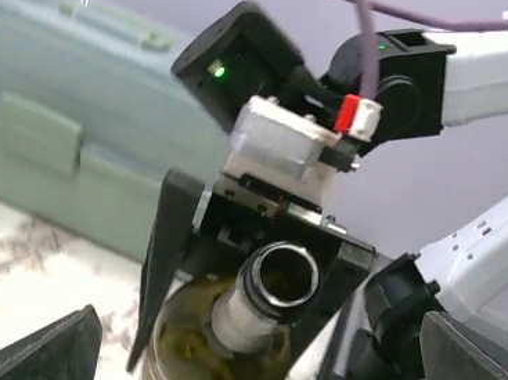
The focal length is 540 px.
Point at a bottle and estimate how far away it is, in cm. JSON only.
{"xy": [216, 354], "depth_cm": 25.5}
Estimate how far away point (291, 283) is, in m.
0.196
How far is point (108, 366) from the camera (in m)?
0.473
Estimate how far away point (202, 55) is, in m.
0.323
